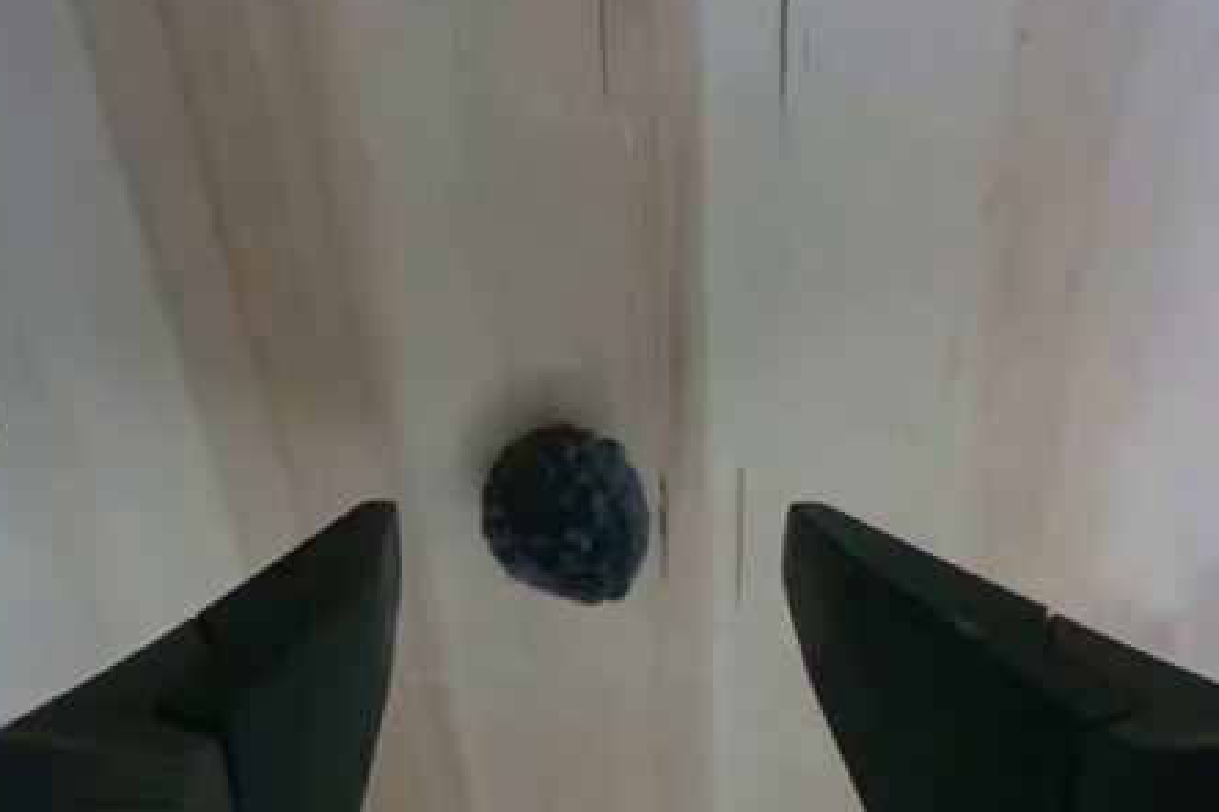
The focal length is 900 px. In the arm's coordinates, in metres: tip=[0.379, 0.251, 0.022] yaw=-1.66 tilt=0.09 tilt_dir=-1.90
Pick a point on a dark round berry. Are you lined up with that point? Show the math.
Dark round berry: pixel (568, 513)
Where the gripper would land: (606, 510)
Offset right in the image ≈ -0.005 m
Offset up in the image ≈ 0.001 m
Image right, in the arm's axes = (cos(yaw), sin(yaw)) = (cos(-1.66), sin(-1.66)) = (-0.089, -0.996)
Image up, in the arm's axes = (-sin(yaw), cos(yaw)) = (0.996, -0.089)
Move = offset right × image right + offset up × image up = -0.005 × (-0.089, -0.996) + 0.001 × (0.996, -0.089) = (0.001, 0.005) m
Target = tip + move = (0.379, 0.251) + (0.001, 0.005) = (0.380, 0.256) m
Length of the move = √(0.001² + 0.005²) = 0.005 m
Lined up (within 0.02 m)? 0.005 < 0.02, so yes
